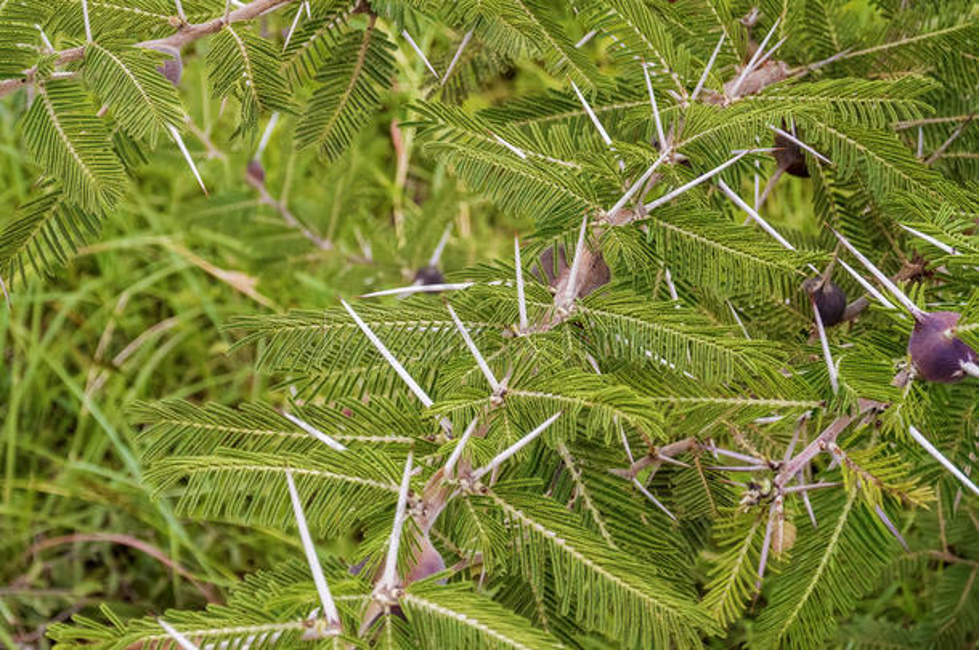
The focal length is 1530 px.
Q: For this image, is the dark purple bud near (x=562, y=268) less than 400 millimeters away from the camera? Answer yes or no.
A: no
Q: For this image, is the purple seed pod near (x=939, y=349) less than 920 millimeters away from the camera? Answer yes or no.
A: yes
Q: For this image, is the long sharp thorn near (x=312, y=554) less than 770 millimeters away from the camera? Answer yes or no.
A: yes
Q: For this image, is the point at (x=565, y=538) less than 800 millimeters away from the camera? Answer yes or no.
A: yes
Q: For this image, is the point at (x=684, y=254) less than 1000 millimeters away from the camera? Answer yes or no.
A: yes
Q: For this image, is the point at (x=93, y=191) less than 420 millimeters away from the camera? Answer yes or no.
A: no
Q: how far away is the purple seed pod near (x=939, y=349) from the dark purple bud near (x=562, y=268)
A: 147 millimeters
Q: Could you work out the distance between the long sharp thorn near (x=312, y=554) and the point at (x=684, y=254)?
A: 195 millimeters
